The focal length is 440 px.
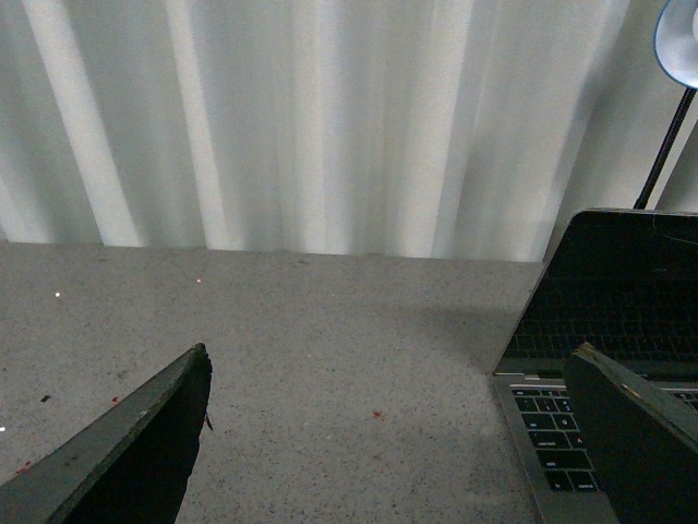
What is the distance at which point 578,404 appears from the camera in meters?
0.095

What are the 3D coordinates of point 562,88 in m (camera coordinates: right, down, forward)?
(0.258, -0.217, 0.521)

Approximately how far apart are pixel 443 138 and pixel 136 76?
387mm

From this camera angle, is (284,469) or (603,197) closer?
(284,469)

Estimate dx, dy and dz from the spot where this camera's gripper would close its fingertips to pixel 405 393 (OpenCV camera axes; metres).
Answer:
(0.046, 0.098, 0.316)

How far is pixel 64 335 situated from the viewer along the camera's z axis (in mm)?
465

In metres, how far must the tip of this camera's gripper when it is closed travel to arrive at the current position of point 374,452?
0.290

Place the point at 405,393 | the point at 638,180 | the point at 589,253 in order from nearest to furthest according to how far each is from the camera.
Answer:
the point at 589,253, the point at 405,393, the point at 638,180

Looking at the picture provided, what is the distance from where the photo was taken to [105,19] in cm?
49.1

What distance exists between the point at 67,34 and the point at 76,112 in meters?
0.086

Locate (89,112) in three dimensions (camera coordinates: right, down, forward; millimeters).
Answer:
(-316, -191, 529)

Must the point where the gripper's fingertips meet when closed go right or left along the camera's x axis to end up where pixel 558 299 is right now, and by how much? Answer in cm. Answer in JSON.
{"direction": "right", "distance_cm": 16.0}

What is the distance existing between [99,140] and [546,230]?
0.615m

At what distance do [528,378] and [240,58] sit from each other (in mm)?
480

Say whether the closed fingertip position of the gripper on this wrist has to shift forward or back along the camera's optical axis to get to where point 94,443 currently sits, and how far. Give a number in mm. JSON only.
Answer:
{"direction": "back", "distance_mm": 35}

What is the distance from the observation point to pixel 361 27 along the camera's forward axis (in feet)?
1.599

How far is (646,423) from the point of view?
0.076m

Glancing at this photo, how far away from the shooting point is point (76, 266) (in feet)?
1.903

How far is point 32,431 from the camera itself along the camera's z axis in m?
0.362

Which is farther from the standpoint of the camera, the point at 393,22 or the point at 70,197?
the point at 70,197

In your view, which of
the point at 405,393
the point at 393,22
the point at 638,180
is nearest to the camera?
the point at 405,393

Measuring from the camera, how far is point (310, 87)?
514 mm

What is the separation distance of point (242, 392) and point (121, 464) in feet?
1.179

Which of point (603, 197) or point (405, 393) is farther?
point (603, 197)

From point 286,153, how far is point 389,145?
13.7 centimetres

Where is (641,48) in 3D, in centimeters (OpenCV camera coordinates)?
(34.5, -25.8, 50.6)

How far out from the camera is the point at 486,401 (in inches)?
16.36
